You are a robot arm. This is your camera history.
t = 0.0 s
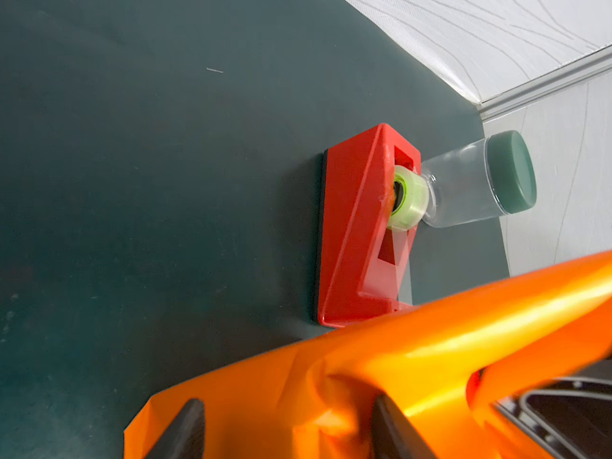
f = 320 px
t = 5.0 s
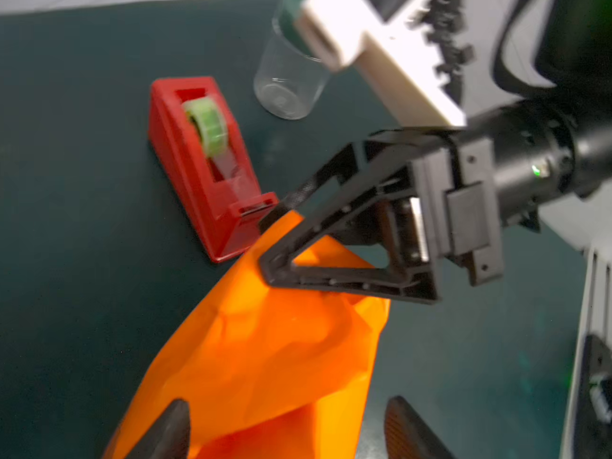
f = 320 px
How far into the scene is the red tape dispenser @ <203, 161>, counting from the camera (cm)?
26.4 cm
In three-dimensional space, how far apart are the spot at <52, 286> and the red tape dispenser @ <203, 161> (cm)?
14.4 cm
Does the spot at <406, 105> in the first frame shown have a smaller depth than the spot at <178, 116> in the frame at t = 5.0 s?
nope
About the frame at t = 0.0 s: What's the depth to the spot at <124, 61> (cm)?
19.1 cm
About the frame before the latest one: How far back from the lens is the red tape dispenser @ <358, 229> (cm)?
24.9 cm
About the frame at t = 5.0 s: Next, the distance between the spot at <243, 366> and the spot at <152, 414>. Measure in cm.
4.0 cm
